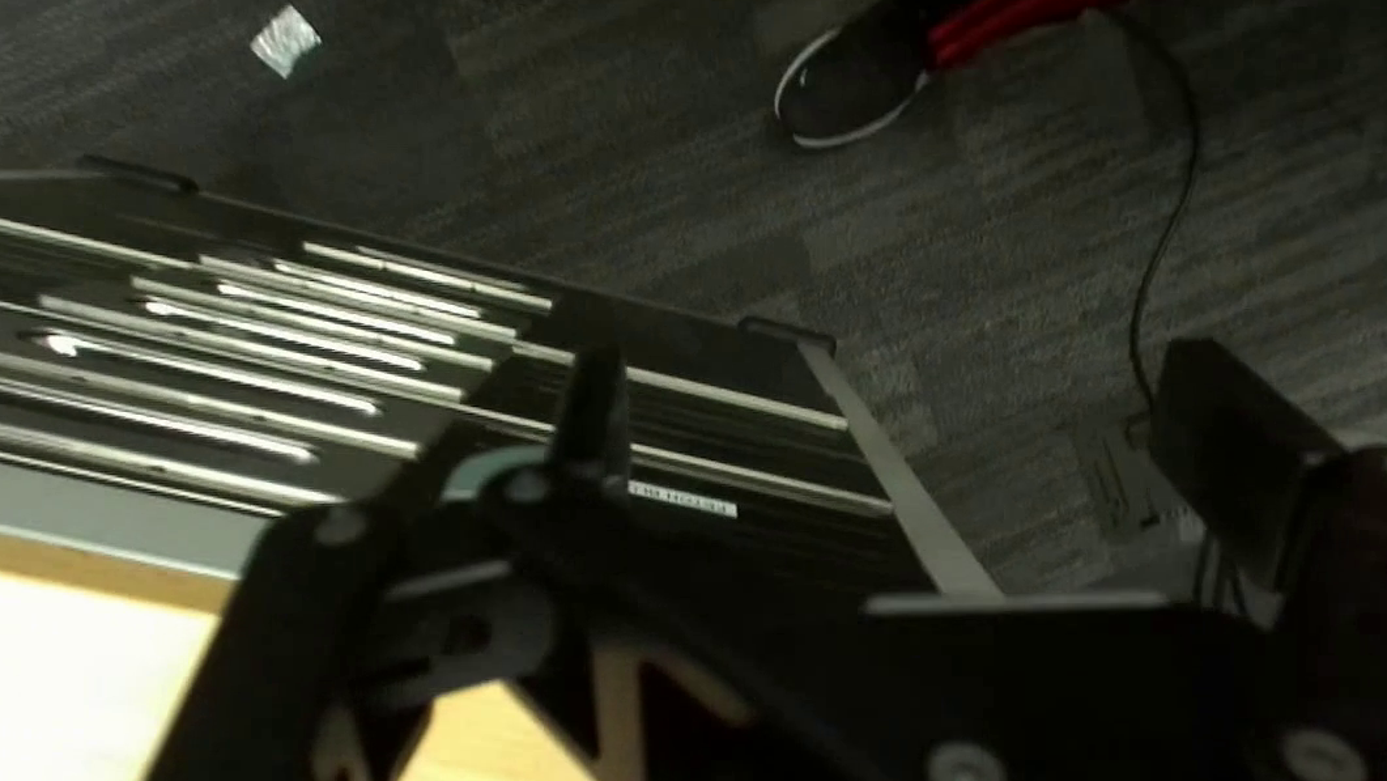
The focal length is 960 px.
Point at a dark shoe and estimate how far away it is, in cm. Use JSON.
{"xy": [854, 79], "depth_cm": 112.9}
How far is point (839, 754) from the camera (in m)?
0.071
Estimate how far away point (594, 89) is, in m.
1.158
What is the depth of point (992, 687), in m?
0.079
